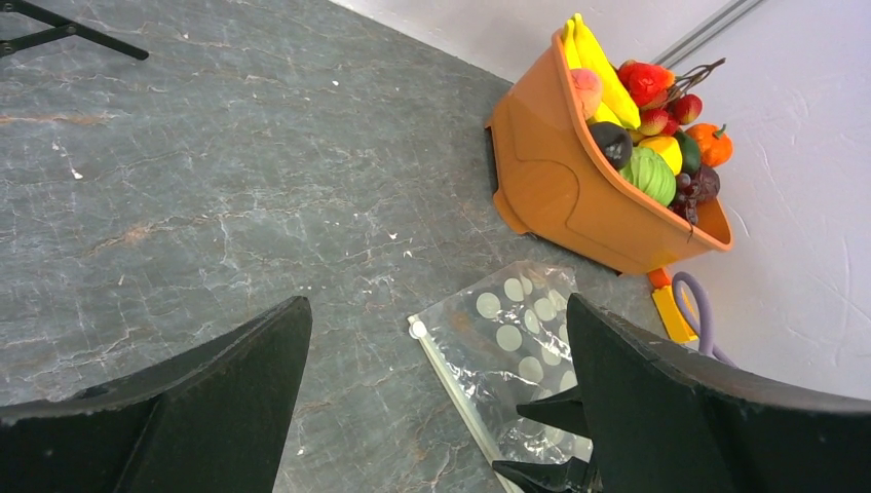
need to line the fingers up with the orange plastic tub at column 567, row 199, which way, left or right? For the orange plastic tub, it's right.
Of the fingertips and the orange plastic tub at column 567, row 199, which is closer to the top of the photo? The orange plastic tub at column 567, row 199 is closer to the top edge than the fingertips.
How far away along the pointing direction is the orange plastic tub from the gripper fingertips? 306 millimeters along the approach axis.
